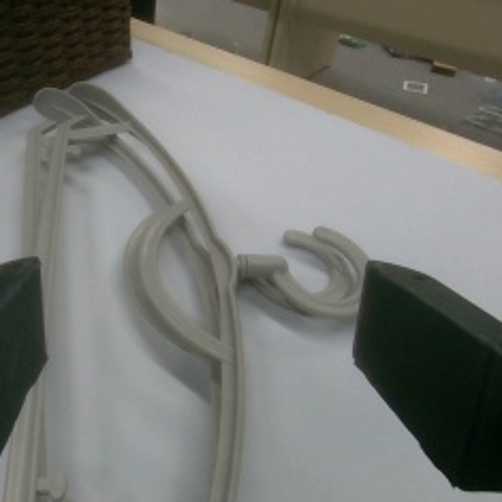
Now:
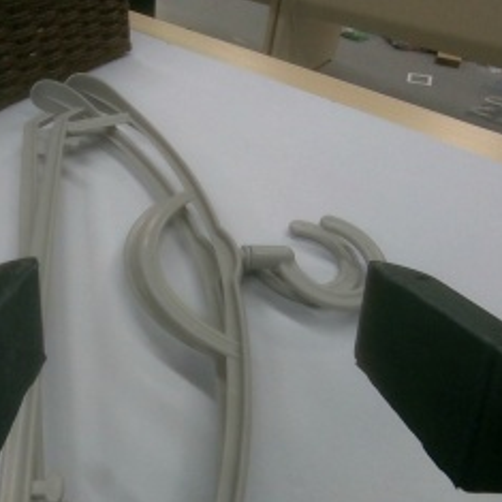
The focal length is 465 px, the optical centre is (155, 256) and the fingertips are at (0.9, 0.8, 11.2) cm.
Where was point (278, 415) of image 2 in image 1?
[270, 418]
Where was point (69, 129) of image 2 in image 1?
[71, 137]
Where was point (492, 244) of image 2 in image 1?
[478, 256]
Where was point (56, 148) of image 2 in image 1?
[59, 155]
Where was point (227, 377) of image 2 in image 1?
[221, 381]
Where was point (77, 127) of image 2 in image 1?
[79, 135]
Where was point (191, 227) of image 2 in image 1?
[188, 236]
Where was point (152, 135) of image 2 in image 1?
[152, 144]
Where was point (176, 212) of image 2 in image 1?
[174, 221]
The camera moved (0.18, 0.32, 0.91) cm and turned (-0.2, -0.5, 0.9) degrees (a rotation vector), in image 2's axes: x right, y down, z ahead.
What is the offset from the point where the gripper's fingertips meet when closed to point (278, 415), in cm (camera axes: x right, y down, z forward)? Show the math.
In image 1: (270, 418)
Lens distortion: small
Corrected for the turn = (270, 418) rotated by (0.2, 0.5, -0.9) degrees = (277, 415)
Parallax in x = 277 - 278 = -1 px, too small to triangulate
Estimated depth ≈ 20.0 cm
Right of the camera = (x - centre x) · depth / focal length = (278 - 155) · 20.0 / 465 = 5.3 cm
Down from the camera = (y - centre y) · depth / focal length = (415 - 256) · 20.0 / 465 = 6.8 cm
Offset = (right, down, depth) - fingertips = (5.3, 6.8, 20.0) - (0.9, 0.8, 11.2) = (4.4, 6.0, 8.8) cm
Between the fingers? no
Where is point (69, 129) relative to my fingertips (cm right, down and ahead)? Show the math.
In image 1: (71, 137)
Lens distortion: small
Corrected for the turn = (71, 137) rotated by (0.2, 0.5, -0.9) degrees = (73, 137)
Parallax in y = 137 - 129 = 8 px, too small to triangulate
Estimated depth ≈ 33.4 cm
Right of the camera = (x - centre x) · depth / focal length = (69 - 155) · 33.4 / 465 = -6.2 cm
Down from the camera = (y - centre y) · depth / focal length = (129 - 256) · 33.4 / 465 = -9.1 cm
Offset = (right, down, depth) - fingertips = (-6.2, -9.1, 33.4) - (0.9, 0.8, 11.2) = (-7.1, -9.9, 22.2) cm
Between the fingers? no
